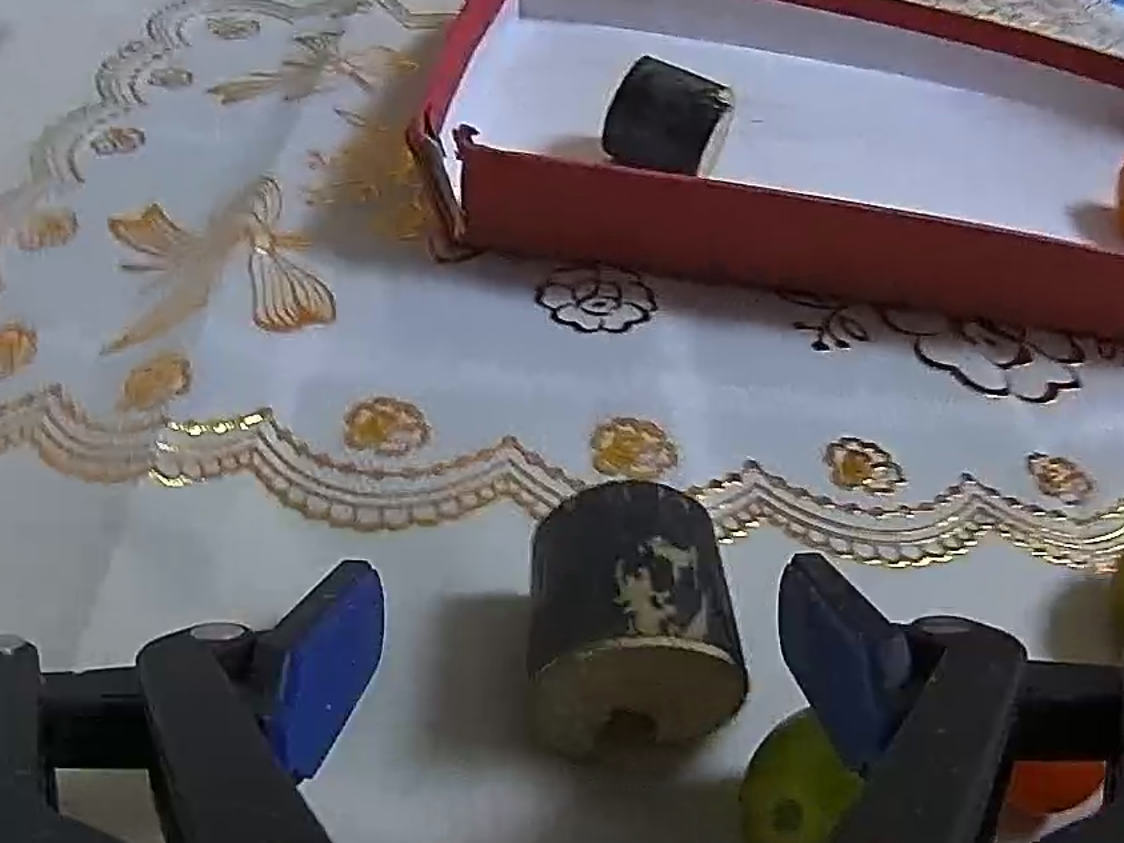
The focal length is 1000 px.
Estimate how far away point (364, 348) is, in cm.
23.2
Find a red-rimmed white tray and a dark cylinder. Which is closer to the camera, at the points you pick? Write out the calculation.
Red-rimmed white tray: at (914, 155), depth ≈ 36.0 cm
Dark cylinder: at (632, 643), depth ≈ 13.0 cm
Compare the depths: 13.0 < 36.0
Closer to the camera: dark cylinder
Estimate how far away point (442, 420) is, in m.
0.22
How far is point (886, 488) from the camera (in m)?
0.22
